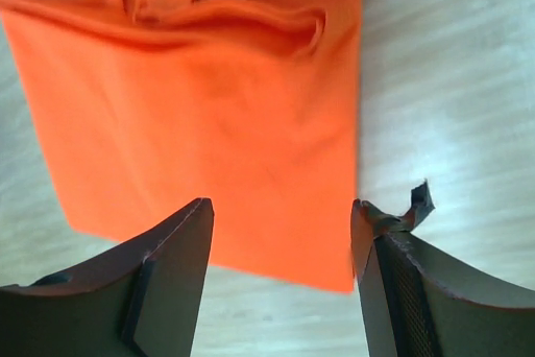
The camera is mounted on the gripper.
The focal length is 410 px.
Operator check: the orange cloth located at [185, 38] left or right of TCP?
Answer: Pretty sure it's left.
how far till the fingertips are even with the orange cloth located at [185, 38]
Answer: Something like 4.1 inches.
